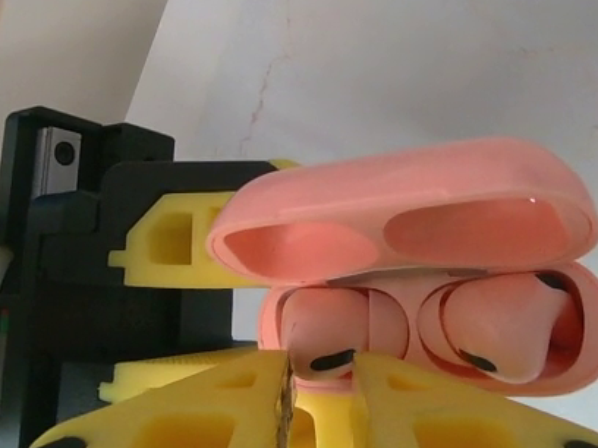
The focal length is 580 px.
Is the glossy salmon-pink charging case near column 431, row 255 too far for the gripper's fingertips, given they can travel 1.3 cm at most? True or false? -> True.
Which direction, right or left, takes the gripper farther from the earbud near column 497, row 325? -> Left.
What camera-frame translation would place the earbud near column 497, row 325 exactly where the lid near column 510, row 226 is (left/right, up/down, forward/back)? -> 0.2 cm to the right, 1.5 cm up, 0.1 cm back.
